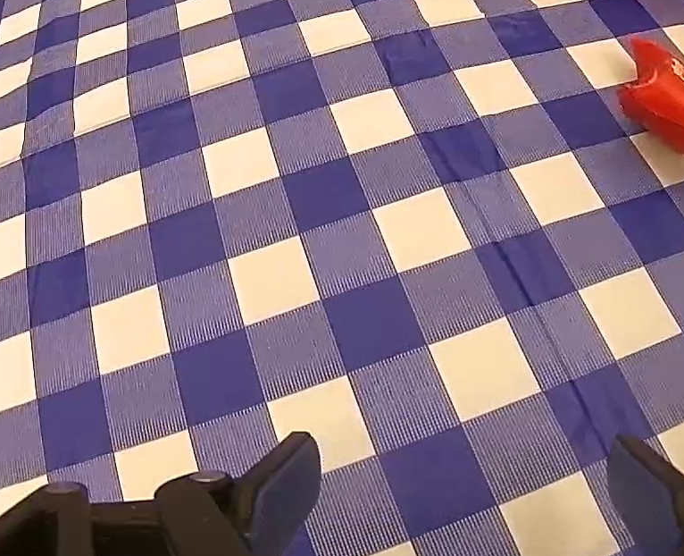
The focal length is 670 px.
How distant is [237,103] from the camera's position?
274 millimetres

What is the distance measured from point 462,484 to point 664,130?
0.149m

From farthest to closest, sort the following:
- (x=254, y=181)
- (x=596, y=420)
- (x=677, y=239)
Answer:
(x=254, y=181) > (x=677, y=239) > (x=596, y=420)

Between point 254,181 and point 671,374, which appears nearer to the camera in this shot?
point 671,374

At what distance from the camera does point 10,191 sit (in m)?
0.267

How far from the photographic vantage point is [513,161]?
0.803 ft

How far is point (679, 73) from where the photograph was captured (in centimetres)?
22.3

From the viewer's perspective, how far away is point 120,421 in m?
0.211

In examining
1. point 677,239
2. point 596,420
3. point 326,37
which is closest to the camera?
point 596,420

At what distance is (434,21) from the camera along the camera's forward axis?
28.8 centimetres

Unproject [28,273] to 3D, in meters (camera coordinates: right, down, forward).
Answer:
(-0.126, -0.002, 0.245)

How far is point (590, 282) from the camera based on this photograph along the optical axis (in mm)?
216

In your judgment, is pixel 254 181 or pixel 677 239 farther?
pixel 254 181

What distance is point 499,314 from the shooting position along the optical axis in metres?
0.214

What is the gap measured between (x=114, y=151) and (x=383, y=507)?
18.2 centimetres

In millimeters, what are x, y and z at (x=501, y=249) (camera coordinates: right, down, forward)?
(55, -10, 226)

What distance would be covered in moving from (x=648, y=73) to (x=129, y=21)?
25.2cm

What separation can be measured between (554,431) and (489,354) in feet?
0.106

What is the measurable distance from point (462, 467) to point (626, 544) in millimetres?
55

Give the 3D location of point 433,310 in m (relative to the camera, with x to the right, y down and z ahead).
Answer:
(0.030, 0.011, 0.218)

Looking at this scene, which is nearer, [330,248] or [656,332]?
[656,332]

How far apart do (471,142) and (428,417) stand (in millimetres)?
111

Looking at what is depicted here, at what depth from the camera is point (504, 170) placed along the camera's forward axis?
0.798 feet
